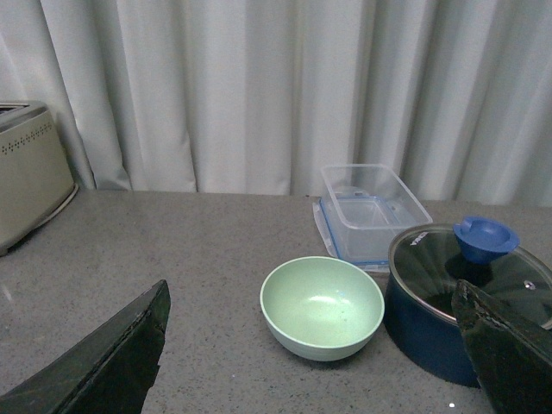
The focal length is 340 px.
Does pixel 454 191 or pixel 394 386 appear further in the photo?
pixel 454 191

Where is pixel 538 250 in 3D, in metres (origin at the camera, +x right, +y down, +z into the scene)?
(0.434, 0.065, 0.563)

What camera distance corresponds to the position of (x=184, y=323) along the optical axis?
0.426 m

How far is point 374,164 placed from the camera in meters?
0.678

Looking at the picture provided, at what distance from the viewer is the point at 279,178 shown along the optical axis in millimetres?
689

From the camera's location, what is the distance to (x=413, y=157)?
27.16 inches

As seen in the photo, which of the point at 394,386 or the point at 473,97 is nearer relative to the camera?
the point at 394,386

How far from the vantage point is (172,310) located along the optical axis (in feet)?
1.452

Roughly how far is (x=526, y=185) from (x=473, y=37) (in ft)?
1.048

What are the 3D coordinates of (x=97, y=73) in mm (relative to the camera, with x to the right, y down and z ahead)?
(-311, -238, 590)

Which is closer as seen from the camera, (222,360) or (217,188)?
(222,360)

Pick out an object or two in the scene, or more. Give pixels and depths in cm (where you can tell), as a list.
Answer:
- green bowl [322,305]: 44.0 cm
- glass lid [428,265]
- clear plastic container [373,210]

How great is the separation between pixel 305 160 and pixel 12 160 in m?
0.493

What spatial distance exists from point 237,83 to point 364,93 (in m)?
0.227

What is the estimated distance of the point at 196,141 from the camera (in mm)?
664

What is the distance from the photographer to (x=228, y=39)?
55.5 cm

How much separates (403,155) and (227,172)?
0.346m

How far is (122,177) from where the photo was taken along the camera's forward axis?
70.6 centimetres
